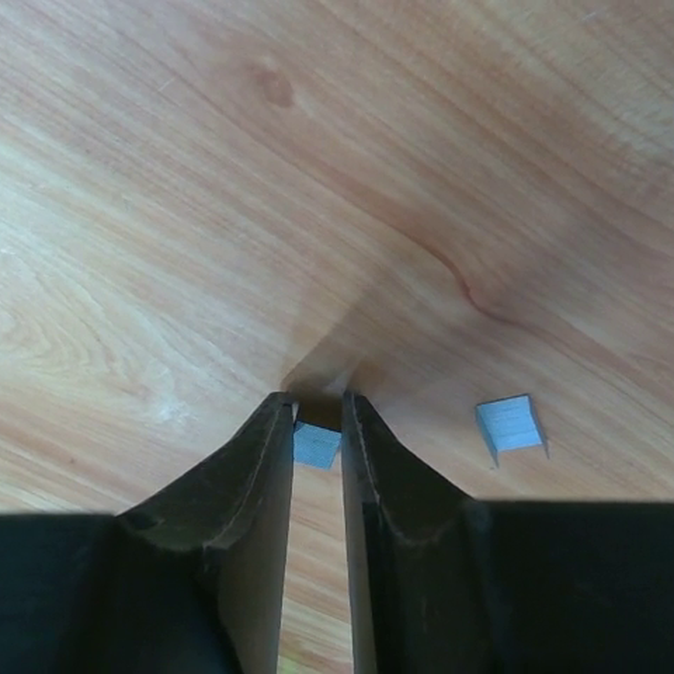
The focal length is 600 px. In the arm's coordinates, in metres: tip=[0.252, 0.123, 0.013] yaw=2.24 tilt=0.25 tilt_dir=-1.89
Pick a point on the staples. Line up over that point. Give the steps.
Staples: at (316, 448)
Spot straight below the gripper: (296, 398)
Error right in the image ≈ 0.005 m
Error up in the image ≈ -0.014 m
Image right, in the arm's axes = (cos(yaw), sin(yaw)) = (cos(2.24), sin(2.24)) = (-0.620, 0.784)
Image up, in the arm's axes = (-sin(yaw), cos(yaw)) = (-0.784, -0.620)
Move = error right × image right + error up × image up = 0.005 × (-0.620, 0.784) + (-0.014) × (-0.784, -0.620) = (0.008, 0.013) m
Goal = tip + move = (0.252, 0.123) + (0.008, 0.013) = (0.260, 0.136) m
Distance to move = √(0.008² + 0.013²) = 0.015 m
Lined up already (within 0.02 m)? 0.015 < 0.02, so yes
